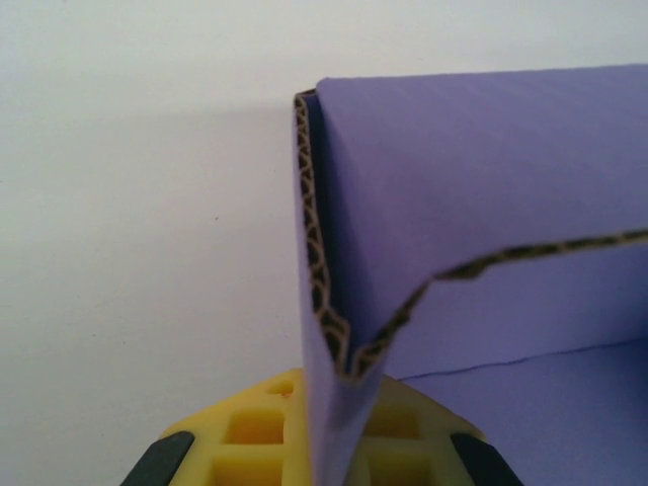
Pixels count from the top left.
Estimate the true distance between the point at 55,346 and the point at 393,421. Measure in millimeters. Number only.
142
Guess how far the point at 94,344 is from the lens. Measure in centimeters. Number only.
15
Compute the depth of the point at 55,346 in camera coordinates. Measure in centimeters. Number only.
15
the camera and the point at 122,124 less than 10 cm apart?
No
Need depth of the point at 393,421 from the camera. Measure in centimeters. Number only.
7
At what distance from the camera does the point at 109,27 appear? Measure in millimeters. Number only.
227
